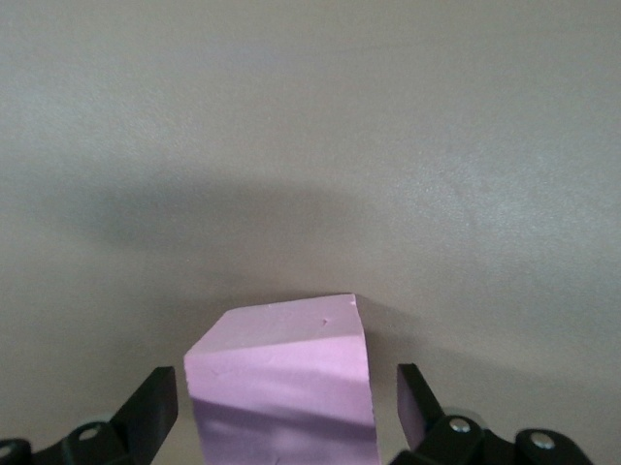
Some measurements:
How far are the gripper fingertips from the pink block at [281, 384]? 4.0 cm
